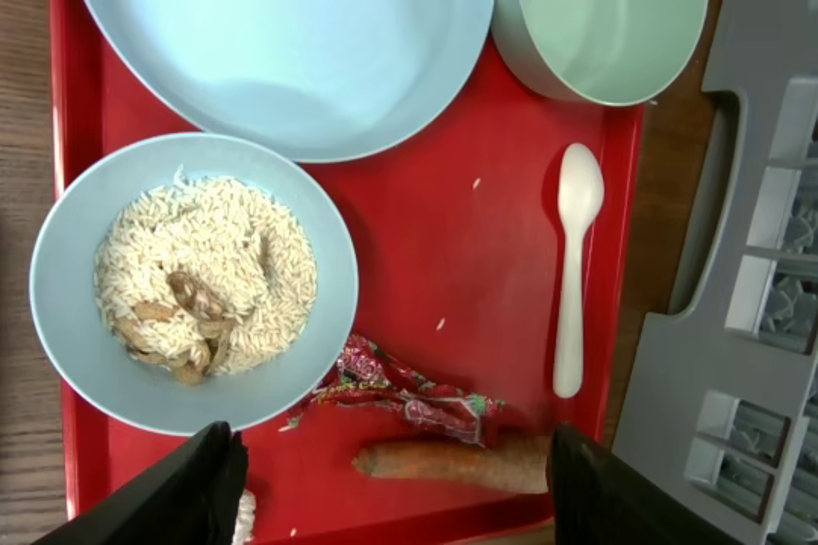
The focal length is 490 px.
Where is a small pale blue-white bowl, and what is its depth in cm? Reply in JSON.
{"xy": [128, 386], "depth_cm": 20.1}
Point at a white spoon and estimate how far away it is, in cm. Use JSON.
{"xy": [582, 182], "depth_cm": 29.3}
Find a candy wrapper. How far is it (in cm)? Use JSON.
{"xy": [370, 379], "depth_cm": 26.6}
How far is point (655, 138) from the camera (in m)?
0.319
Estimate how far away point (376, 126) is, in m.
0.243
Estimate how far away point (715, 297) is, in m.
0.300
